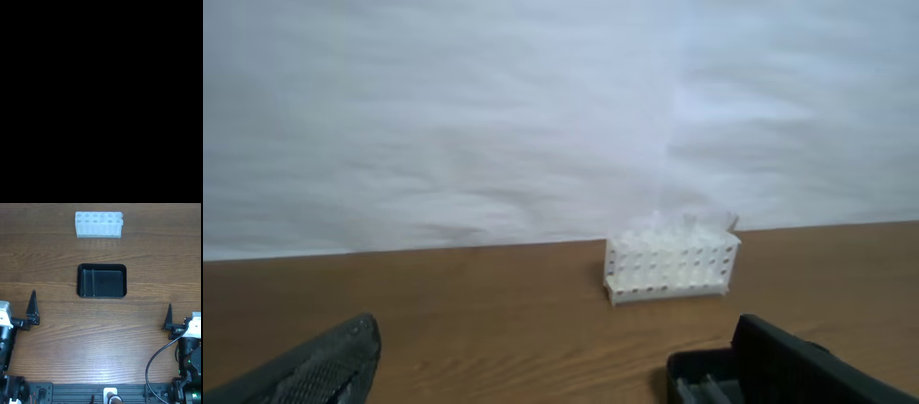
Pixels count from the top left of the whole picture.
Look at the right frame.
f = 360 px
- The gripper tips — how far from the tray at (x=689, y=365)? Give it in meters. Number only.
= 0.337
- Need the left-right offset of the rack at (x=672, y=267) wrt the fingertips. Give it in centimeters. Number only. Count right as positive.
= 15.5
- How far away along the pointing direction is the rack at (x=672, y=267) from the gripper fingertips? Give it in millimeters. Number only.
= 345
